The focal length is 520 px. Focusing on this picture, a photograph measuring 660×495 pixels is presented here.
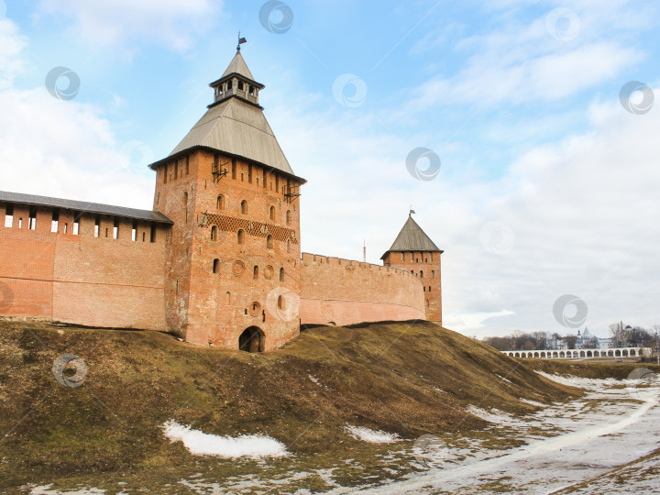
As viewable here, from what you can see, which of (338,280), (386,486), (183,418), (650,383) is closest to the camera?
(386,486)

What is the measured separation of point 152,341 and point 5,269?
8039 mm

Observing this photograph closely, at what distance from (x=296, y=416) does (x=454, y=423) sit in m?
8.53

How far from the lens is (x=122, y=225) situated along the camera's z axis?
29720 millimetres

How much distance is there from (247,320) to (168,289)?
4923 mm

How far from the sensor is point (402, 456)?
1916cm

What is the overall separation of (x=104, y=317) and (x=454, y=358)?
2540 cm

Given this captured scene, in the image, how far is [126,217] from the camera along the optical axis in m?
29.7

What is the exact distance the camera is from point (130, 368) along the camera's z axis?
2198 centimetres

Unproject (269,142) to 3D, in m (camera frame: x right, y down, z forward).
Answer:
(-4.21, -7.25, 35.98)

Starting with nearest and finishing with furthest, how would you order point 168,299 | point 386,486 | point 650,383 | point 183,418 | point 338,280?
point 386,486, point 183,418, point 168,299, point 338,280, point 650,383

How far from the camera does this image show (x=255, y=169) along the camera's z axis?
3365cm

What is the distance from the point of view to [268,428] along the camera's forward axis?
67.3ft

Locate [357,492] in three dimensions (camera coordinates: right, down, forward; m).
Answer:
(0.79, 6.95, 14.75)

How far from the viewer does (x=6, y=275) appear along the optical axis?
2546 cm

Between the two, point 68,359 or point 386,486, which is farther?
point 68,359

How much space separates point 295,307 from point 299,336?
76.8 inches

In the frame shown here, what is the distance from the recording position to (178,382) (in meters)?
22.1

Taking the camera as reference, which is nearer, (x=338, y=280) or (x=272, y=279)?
(x=272, y=279)

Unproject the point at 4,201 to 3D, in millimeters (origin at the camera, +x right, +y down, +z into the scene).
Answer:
(-16142, -2293, 25953)

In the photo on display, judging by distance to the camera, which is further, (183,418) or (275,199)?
(275,199)

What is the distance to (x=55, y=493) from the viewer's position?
13.6 meters

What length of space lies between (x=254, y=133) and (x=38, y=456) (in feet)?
79.6
